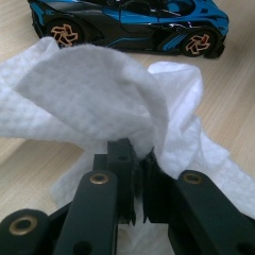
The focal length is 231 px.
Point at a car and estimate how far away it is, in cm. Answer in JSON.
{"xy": [130, 21], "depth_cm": 14.1}
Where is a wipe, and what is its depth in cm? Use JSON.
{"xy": [87, 101], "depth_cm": 8.6}
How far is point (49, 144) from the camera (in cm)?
11.5
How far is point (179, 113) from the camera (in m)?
0.091
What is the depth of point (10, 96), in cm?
8.6
